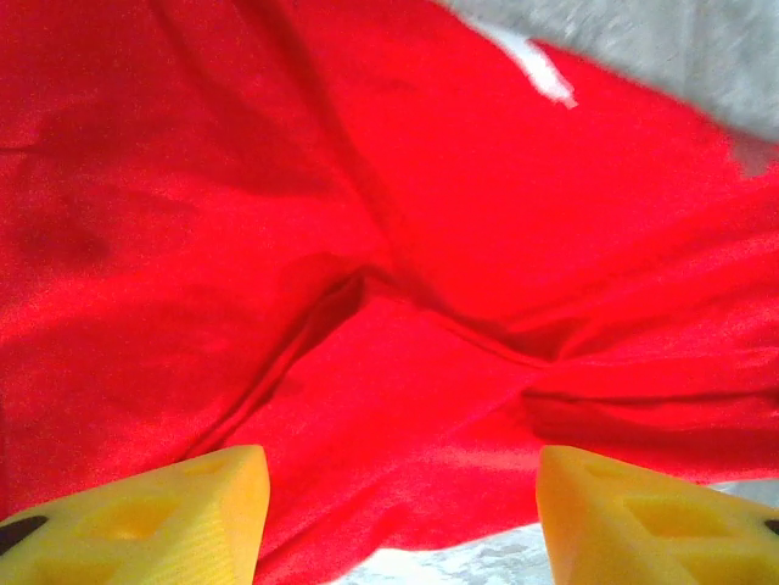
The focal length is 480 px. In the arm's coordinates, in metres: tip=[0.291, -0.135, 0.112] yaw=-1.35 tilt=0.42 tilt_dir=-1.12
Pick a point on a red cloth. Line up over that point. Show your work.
Red cloth: pixel (307, 228)
Where the gripper would land: (313, 330)
Offset right in the picture ≈ 0.001 m
Offset up in the picture ≈ 0.033 m
Picture right, in the arm's axes = (cos(yaw), sin(yaw)) = (cos(-1.35), sin(-1.35)) = (0.219, -0.976)
Picture up, in the arm's axes = (-sin(yaw), cos(yaw)) = (0.976, 0.219)
Move = offset right × picture right + offset up × picture up = 0.001 × (0.219, -0.976) + 0.033 × (0.976, 0.219) = (0.032, 0.006) m
Target = tip + move = (0.291, -0.135) + (0.032, 0.006) = (0.323, -0.129) m
Length of the move = √(0.032² + 0.006²) = 0.033 m
Lined up to begin with (within 0.02 m)? 0.033 ≥ 0.02, so no
